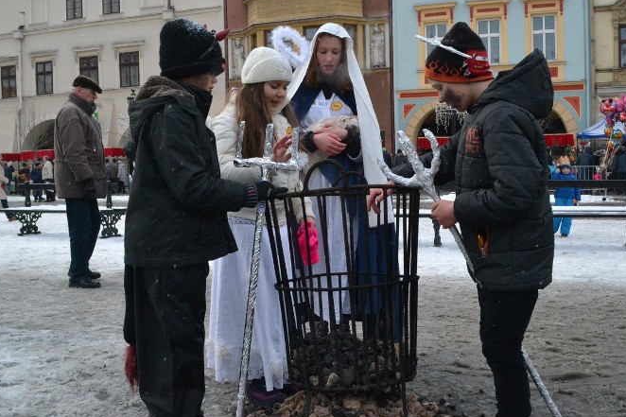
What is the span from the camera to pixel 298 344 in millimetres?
3000

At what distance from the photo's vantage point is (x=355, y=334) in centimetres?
295

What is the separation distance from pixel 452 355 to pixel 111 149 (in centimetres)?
2905

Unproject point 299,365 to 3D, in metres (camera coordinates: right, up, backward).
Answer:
(-0.06, -0.65, -3.00)

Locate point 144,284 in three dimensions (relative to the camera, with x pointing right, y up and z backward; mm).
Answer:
(-669, -299, -2883)

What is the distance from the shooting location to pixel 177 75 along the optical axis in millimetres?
2981

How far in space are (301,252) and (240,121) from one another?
2.56 feet

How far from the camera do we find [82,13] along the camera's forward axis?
3406cm

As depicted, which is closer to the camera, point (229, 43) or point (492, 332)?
point (492, 332)

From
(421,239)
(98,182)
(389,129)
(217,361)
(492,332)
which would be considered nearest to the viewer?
(492,332)

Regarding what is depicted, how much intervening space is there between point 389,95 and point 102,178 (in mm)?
22227

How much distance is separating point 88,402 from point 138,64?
102ft

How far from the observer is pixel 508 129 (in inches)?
103

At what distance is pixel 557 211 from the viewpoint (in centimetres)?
902

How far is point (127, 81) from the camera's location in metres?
33.2

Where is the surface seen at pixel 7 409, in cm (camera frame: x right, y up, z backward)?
(-146, -96, -348)

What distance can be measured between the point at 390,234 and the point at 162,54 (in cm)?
122

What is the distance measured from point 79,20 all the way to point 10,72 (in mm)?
4878

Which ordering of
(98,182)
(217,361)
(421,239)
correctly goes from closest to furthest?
(217,361), (98,182), (421,239)

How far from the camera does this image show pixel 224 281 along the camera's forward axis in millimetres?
3564

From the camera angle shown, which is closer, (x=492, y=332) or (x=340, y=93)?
(x=492, y=332)

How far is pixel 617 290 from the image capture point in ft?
21.0
